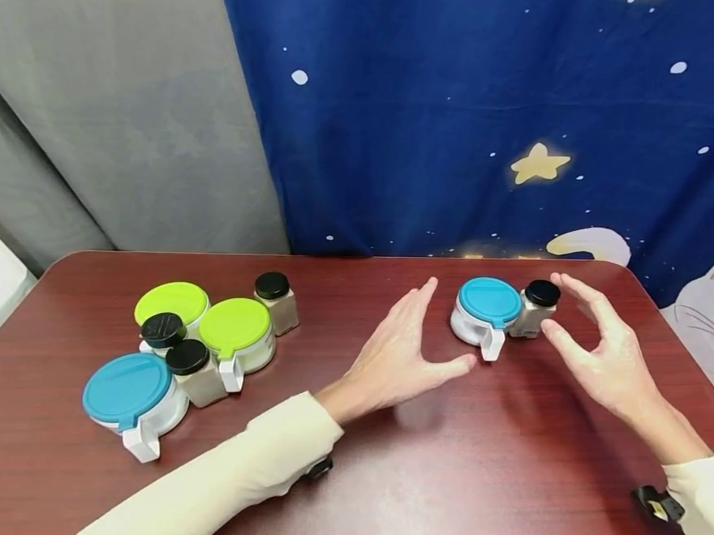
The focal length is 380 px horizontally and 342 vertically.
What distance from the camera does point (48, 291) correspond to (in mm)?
628

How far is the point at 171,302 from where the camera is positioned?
1.613 ft

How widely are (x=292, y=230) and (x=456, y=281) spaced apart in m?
0.29

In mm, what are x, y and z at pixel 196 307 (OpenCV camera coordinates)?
(-203, 57, 497)

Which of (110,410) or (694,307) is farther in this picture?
(694,307)

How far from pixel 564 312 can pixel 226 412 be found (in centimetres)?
45.6

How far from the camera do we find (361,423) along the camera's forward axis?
47.7cm

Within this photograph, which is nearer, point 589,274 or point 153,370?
point 153,370

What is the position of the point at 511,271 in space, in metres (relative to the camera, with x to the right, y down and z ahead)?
(0.273, 0.007, 0.662)

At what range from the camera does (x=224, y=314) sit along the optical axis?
0.48 metres

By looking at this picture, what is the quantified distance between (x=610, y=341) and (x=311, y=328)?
1.222 feet

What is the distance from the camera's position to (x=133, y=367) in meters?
0.43

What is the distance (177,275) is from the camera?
0.62m

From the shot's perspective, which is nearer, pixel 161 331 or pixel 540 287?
pixel 161 331

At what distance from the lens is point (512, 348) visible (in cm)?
54.5

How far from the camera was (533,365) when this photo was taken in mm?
520

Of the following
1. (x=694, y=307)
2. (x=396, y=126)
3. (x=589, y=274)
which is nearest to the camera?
(x=396, y=126)

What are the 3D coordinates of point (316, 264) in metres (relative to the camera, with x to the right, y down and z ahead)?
(-0.070, -0.006, 0.664)

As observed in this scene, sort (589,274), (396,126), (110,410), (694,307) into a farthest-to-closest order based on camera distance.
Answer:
1. (589,274)
2. (694,307)
3. (396,126)
4. (110,410)

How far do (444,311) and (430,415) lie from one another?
0.573 ft

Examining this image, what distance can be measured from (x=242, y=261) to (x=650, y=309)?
67.7 centimetres

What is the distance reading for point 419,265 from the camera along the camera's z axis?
674mm

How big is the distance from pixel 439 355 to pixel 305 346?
0.19 meters
